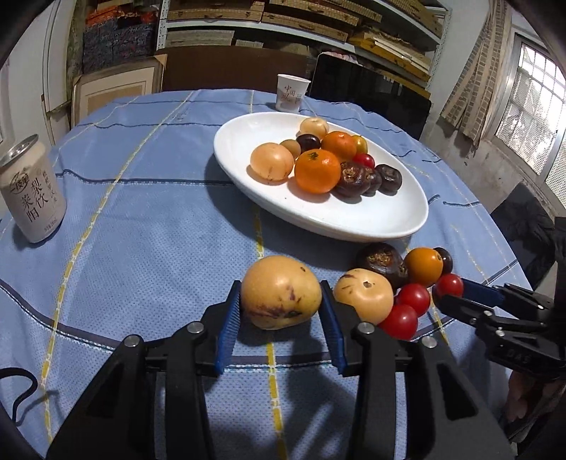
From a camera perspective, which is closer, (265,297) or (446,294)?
(265,297)

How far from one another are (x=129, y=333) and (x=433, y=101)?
205.2 centimetres

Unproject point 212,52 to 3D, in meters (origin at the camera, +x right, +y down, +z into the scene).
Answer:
(-0.372, -0.999, 0.849)

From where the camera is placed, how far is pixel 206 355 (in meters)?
0.06

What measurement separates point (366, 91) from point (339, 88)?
0.656ft

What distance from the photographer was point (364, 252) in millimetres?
162

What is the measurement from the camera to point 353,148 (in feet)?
0.82

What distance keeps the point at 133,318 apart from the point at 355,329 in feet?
0.41

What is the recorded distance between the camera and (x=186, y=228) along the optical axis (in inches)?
6.50

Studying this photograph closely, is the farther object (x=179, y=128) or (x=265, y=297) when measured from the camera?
(x=179, y=128)

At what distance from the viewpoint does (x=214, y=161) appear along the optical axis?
0.774 ft

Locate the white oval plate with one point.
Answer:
(371, 222)

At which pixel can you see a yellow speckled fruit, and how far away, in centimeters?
[281, 291], 9.5 centimeters

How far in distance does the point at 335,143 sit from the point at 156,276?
0.24 meters

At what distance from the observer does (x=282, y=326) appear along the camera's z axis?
10.4 centimetres

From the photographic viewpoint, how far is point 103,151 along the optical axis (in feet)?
0.70

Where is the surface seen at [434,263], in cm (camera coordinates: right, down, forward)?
(13.0, 2.5, 14.7)

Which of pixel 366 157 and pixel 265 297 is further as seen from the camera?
pixel 366 157

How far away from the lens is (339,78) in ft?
3.32
